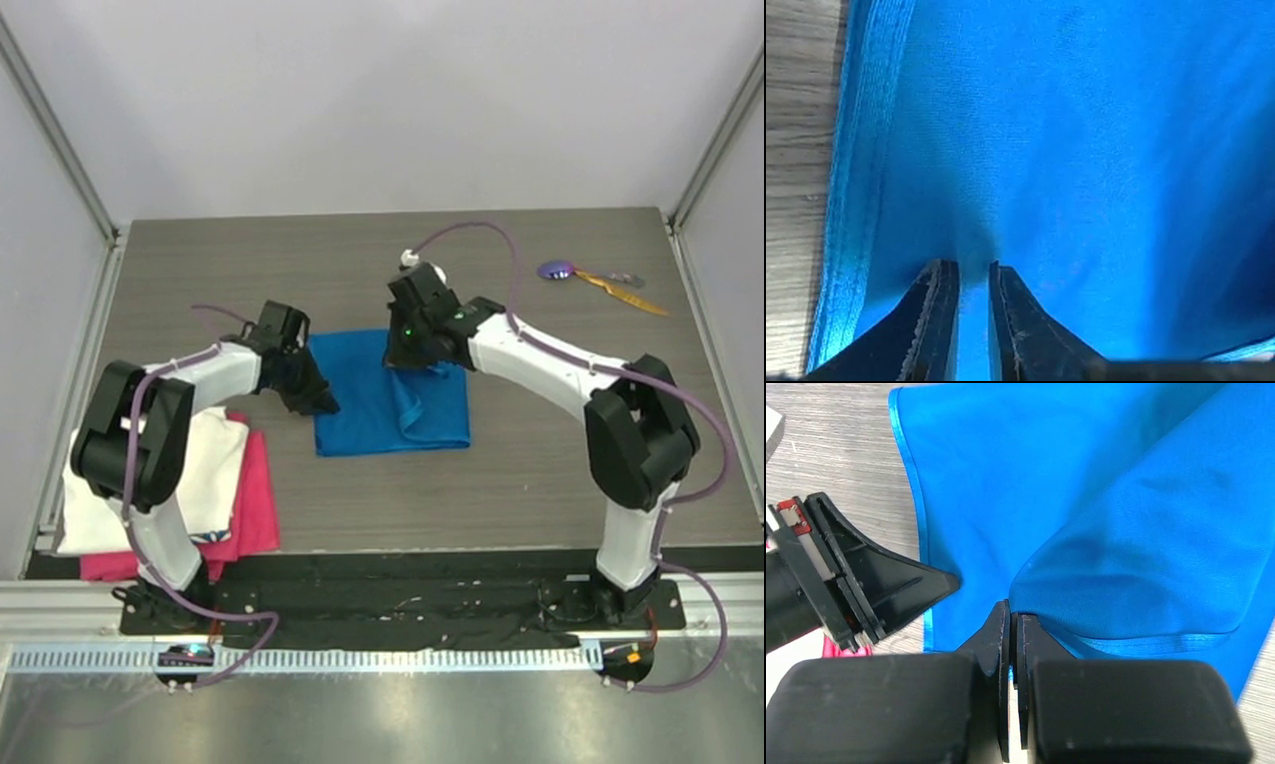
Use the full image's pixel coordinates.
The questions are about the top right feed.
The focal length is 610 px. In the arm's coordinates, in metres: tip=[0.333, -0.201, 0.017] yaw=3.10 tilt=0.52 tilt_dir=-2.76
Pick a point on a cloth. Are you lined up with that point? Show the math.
Cloth: pixel (1153, 57)
Where the gripper would land: (960, 262)
Offset right in the image ≈ 0.049 m
Offset up in the image ≈ 0.045 m
Image right, in the arm's axes = (cos(yaw), sin(yaw)) = (cos(3.10), sin(3.10)) = (-0.999, 0.042)
Image up, in the arm's axes = (-sin(yaw), cos(yaw)) = (-0.042, -0.999)
Move = offset right × image right + offset up × image up = 0.049 × (-0.999, 0.042) + 0.045 × (-0.042, -0.999) = (-0.051, -0.043) m
Target = tip + move = (0.333, -0.201) + (-0.051, -0.043) = (0.282, -0.244) m
Length of the move = √((-0.051)² + (-0.043)²) = 0.067 m
Lined up (within 0.02 m)? 0.067 ≥ 0.02, so no
